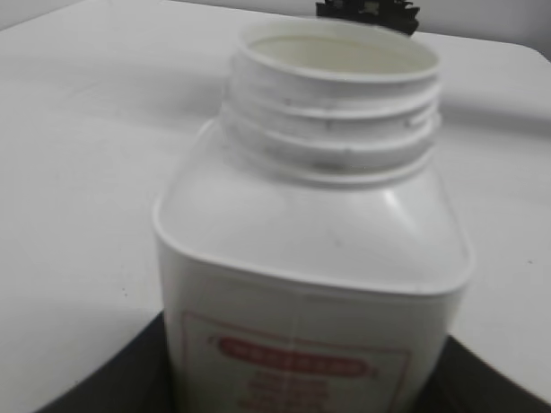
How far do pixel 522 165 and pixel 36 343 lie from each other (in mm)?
316

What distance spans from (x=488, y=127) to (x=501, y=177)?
0.281 ft

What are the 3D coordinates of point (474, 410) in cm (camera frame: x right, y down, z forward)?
(3.0, 3.1, 6.9)

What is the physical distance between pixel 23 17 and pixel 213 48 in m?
0.22

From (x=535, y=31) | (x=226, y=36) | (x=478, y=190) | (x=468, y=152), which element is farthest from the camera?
(x=535, y=31)

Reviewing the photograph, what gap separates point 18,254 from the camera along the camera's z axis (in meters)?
0.20

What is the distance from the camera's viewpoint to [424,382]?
8.5 cm

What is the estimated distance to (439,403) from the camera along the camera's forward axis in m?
0.08

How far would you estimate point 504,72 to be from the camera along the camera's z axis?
498 millimetres

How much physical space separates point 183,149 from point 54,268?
0.397 feet

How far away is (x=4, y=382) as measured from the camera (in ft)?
0.51

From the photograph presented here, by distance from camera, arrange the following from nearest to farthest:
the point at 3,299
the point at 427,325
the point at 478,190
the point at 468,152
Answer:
the point at 427,325 → the point at 3,299 → the point at 478,190 → the point at 468,152

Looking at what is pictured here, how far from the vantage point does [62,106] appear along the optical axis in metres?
0.33

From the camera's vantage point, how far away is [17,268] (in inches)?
7.77

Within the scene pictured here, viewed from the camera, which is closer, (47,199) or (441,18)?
(47,199)

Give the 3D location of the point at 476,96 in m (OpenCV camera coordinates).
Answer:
(0.196, -0.107, 0.427)

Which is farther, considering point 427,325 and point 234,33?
point 234,33

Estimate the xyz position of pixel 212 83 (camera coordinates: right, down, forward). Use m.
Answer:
(-0.057, -0.112, 0.397)

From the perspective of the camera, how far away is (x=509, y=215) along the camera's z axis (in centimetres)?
26.4

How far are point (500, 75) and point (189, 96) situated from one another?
0.35 metres

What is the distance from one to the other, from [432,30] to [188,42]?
37.2 cm

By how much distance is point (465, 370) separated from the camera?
80 millimetres

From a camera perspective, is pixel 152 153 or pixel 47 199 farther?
pixel 152 153
